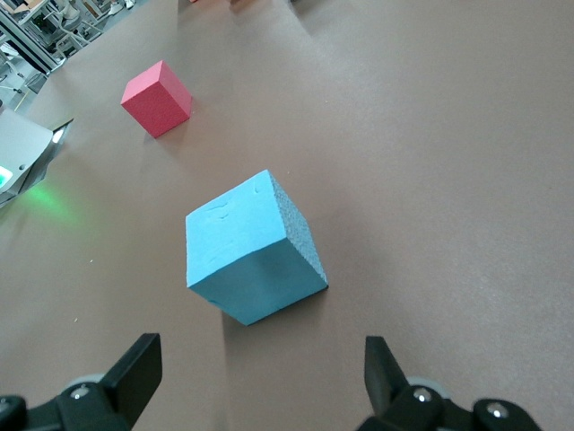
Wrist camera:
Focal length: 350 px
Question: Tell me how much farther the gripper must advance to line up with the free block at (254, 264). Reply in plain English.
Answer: Depth-wise, along the approach, the free block at (254, 264) lies in front of the fingers by 29 millimetres.

